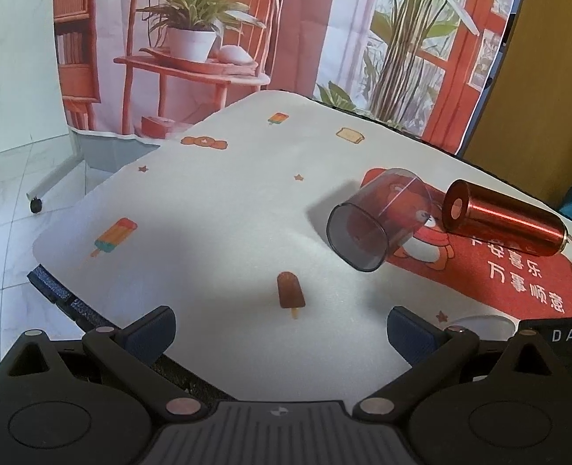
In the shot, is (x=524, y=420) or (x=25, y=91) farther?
(x=25, y=91)

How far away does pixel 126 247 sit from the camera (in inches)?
10.53

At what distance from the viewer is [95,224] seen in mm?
279

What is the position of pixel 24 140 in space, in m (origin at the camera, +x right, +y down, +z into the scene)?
(-1.265, -0.447, 1.177)

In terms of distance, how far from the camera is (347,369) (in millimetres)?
224

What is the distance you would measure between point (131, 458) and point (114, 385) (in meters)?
0.03

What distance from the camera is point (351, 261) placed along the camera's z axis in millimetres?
295

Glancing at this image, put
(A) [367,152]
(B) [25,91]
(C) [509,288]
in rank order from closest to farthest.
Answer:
(C) [509,288]
(A) [367,152]
(B) [25,91]

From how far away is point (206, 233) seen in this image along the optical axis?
0.974 ft

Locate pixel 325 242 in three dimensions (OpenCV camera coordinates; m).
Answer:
(0.038, 0.010, 0.313)

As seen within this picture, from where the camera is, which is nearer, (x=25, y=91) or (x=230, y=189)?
(x=230, y=189)

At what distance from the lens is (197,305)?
0.24 meters

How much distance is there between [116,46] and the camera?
2.409ft

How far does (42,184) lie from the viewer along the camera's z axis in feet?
3.18

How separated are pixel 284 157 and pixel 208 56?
49.8cm

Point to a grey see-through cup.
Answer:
[378,226]

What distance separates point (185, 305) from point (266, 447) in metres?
0.20

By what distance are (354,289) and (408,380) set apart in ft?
0.70
